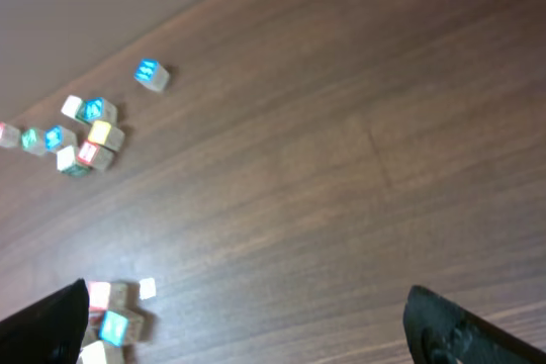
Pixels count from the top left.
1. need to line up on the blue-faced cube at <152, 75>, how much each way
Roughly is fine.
0.13m left / 0.02m up
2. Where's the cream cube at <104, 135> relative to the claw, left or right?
left
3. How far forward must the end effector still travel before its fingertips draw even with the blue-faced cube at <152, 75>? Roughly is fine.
0.39m
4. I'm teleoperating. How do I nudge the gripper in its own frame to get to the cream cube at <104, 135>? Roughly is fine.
0.20m left / 0.06m down / 0.35m forward
